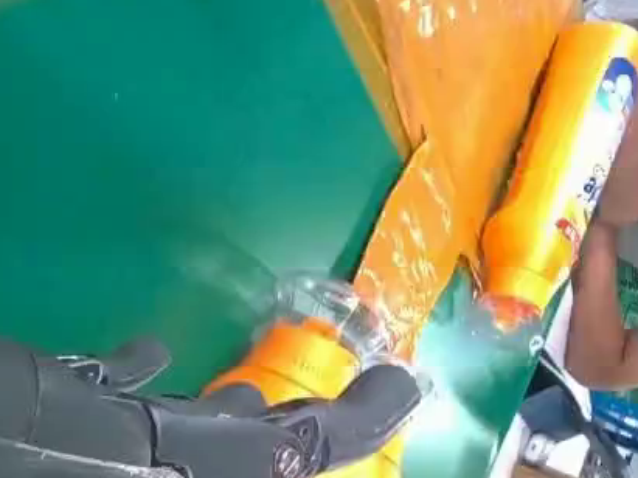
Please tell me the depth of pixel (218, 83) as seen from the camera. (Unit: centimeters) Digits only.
29.6
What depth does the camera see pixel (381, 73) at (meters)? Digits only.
0.405
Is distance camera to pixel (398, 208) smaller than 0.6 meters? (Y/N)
Y
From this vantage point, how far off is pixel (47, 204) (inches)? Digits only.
9.3
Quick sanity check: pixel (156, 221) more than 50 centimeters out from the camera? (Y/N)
N
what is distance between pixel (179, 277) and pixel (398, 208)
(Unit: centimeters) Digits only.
18.9
